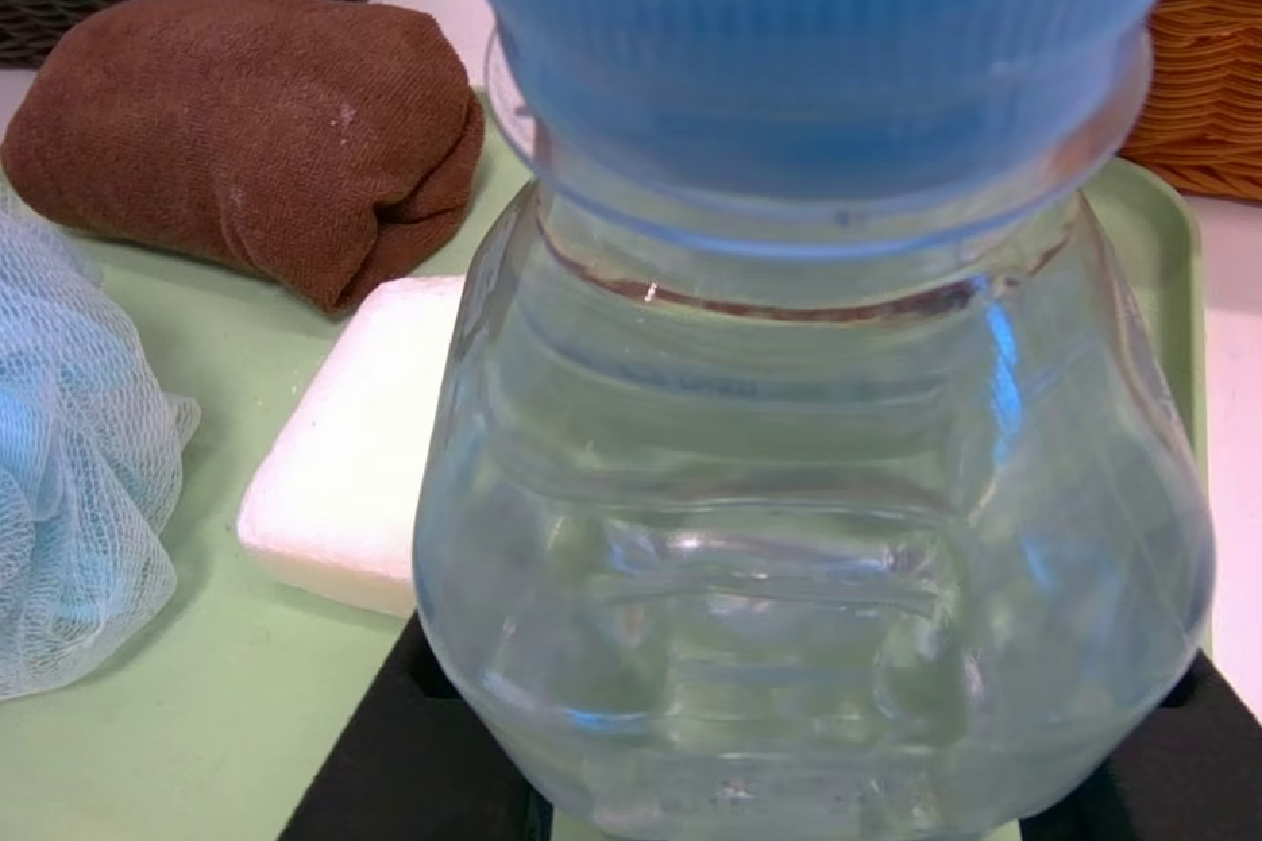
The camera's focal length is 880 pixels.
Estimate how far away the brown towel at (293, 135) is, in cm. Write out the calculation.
Physical size ~ 12.6 cm
Edges: (51, 55), (470, 194)
Size in pixels = sqrt((470 - 51)**2 + (194 - 55)**2) = 441 px
Depth = focal length * physical size / size in pixels = 880 * 12.6 / 441 = 25.1 cm
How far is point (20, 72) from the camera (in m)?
0.361
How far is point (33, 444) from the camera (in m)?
0.171
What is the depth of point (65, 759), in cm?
18.8
